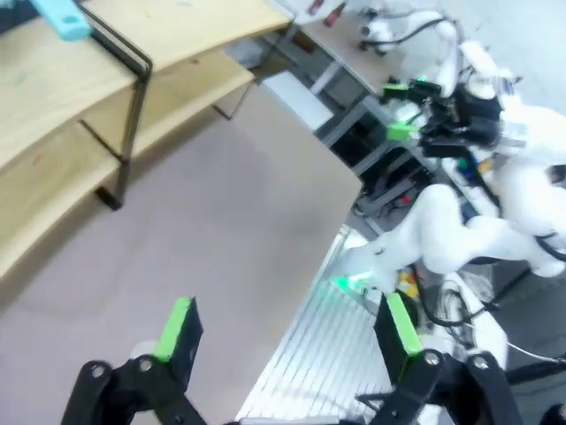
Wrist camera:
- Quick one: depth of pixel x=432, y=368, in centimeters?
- 8.4 cm.
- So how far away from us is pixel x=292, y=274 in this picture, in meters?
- 0.733 m.
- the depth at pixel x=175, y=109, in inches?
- 21.9 in.
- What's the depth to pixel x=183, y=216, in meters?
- 0.652 m.
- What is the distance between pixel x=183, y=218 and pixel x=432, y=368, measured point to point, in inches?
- 24.5 in.
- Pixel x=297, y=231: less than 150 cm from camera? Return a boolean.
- True
